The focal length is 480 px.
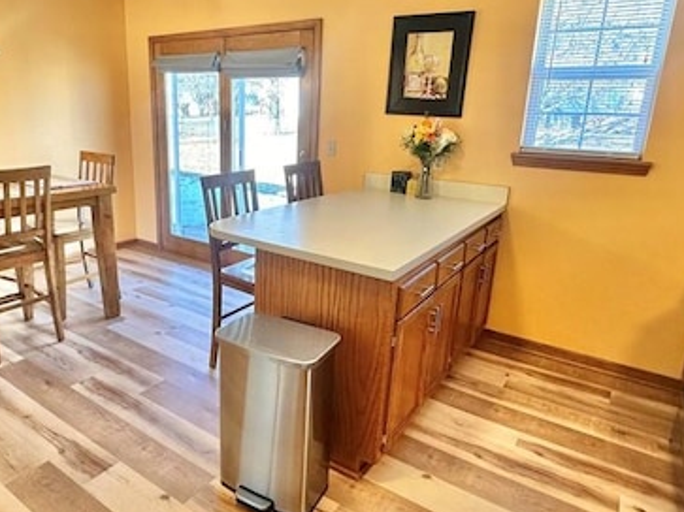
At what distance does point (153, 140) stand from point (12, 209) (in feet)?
6.89

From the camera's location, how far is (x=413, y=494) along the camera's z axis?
6.16 feet

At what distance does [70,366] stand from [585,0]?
325cm

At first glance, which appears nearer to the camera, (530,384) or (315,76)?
(530,384)

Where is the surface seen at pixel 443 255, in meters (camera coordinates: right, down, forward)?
(0.40, -0.01, 2.09)

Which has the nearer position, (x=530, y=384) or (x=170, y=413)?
(x=170, y=413)

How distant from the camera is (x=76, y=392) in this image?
7.38 ft

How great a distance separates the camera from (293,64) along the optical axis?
3330 mm

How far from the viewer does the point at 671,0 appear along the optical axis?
7.78 ft

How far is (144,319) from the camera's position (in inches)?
121

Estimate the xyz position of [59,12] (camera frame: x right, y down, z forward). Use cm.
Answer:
(-230, -197, 360)

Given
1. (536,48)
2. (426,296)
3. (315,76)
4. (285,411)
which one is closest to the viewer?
(285,411)

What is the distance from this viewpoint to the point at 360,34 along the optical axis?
3.09m

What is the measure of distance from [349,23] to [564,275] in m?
2.01

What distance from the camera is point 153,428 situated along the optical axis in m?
2.07

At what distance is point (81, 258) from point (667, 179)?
391cm

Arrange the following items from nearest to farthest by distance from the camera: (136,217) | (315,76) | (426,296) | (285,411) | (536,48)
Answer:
(285,411)
(426,296)
(536,48)
(315,76)
(136,217)

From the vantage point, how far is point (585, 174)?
2.68 metres

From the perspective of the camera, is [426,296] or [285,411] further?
[426,296]

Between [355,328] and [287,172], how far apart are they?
4.42ft

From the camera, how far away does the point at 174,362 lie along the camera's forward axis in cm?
259

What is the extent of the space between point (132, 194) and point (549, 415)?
156 inches

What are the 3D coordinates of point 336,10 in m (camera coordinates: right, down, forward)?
(-0.06, -1.61, 3.15)
